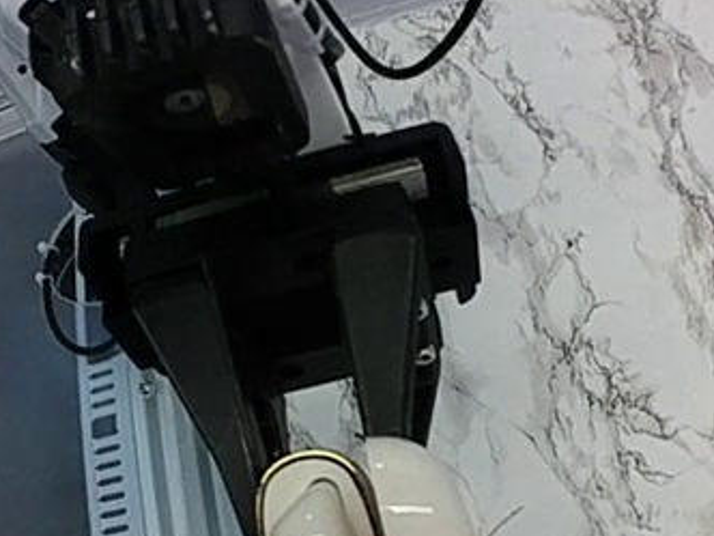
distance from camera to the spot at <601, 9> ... 0.575 m
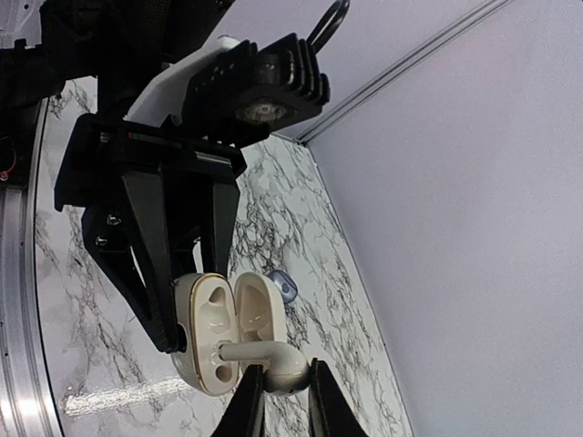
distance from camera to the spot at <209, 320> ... 0.120 m
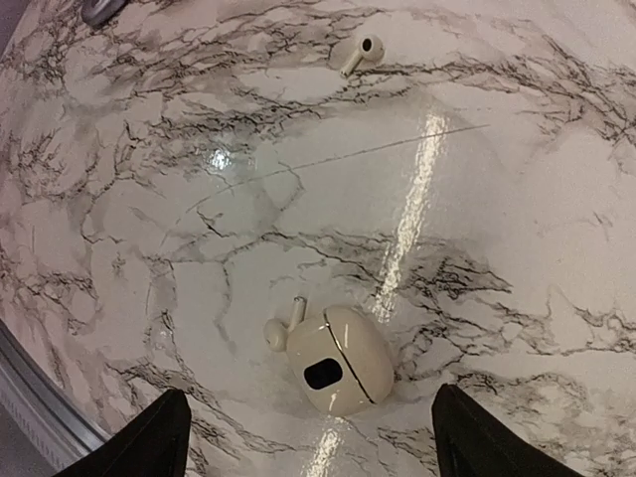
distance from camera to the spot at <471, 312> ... 0.155 m
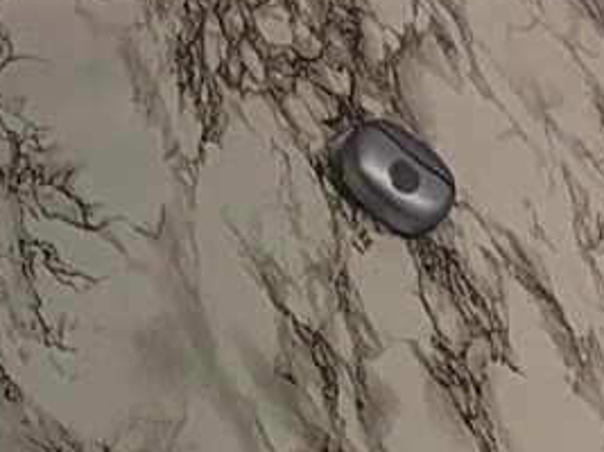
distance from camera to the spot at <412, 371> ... 0.364 m
